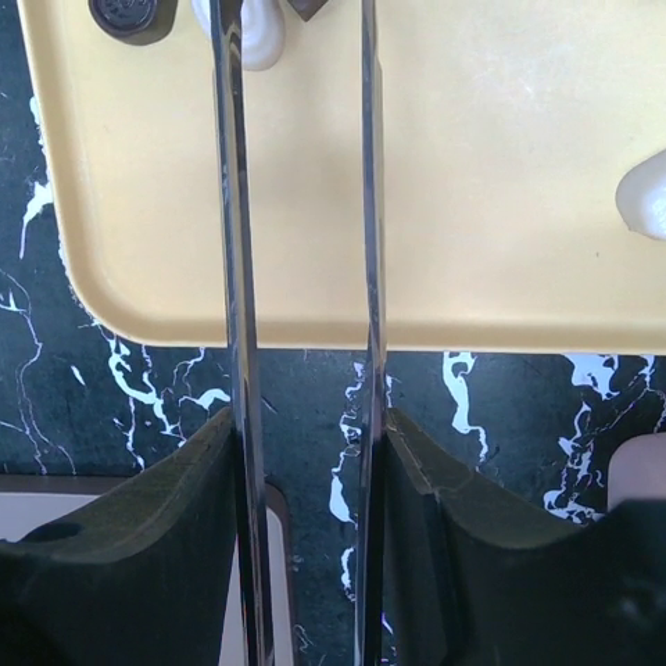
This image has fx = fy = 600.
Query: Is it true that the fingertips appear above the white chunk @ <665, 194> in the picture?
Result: no
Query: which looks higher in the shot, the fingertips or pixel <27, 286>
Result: pixel <27, 286>
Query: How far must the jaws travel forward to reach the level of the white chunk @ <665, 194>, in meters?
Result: 0.085
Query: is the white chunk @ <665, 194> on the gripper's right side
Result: yes
